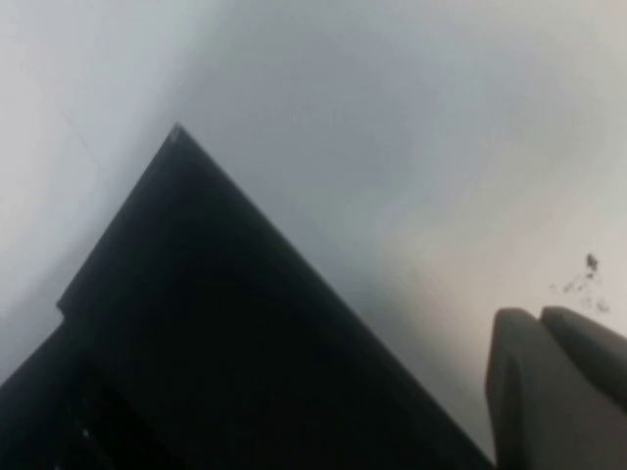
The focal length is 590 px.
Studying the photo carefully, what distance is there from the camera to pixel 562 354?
0.096 metres

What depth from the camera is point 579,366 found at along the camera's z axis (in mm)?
93

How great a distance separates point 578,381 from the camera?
87 mm

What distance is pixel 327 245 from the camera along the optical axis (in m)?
0.213

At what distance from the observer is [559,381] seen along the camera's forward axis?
0.087 m

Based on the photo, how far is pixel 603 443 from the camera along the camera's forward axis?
0.231 ft

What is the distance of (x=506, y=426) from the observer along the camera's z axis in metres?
0.108

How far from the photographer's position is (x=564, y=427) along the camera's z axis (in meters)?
0.074

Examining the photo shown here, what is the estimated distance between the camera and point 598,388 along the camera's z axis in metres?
0.088
